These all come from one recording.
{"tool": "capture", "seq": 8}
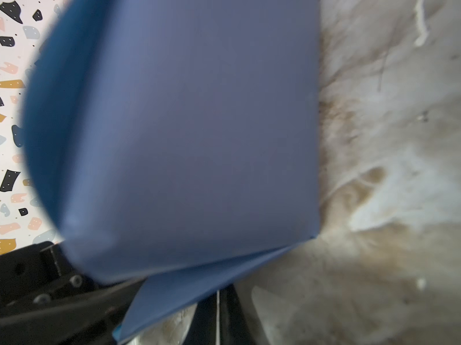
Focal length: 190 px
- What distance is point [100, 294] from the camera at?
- Roughly 9.1cm.
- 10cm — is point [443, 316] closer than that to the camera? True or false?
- True.
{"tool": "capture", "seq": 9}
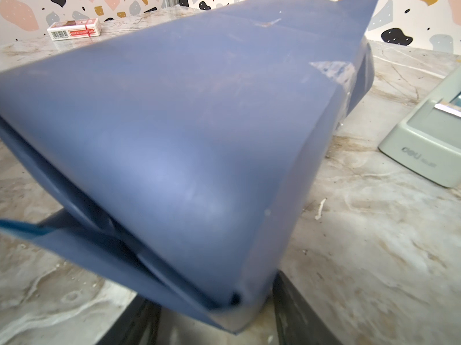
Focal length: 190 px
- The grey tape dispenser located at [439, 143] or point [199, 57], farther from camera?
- The grey tape dispenser located at [439, 143].
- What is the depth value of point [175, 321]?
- Roughly 9.0cm.
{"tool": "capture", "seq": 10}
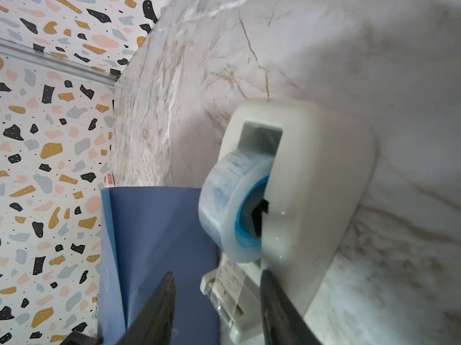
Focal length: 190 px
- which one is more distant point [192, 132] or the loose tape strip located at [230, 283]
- Point [192, 132].
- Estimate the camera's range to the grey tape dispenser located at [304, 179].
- Roughly 7.1cm.
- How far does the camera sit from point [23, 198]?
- Roughly 54.1cm.
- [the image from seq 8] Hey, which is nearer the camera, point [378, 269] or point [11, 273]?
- Point [378, 269].
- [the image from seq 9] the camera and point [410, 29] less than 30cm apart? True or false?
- False.
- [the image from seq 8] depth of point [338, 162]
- Roughly 7.6cm.
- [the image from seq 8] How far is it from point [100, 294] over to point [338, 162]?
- Roughly 12.1cm.
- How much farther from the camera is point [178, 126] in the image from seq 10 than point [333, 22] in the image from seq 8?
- 16.4cm.
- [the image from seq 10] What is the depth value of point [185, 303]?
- Roughly 14.9cm.
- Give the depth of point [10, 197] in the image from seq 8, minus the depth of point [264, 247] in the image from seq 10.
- 36.7cm.
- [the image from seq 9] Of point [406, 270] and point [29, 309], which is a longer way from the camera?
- Point [406, 270].
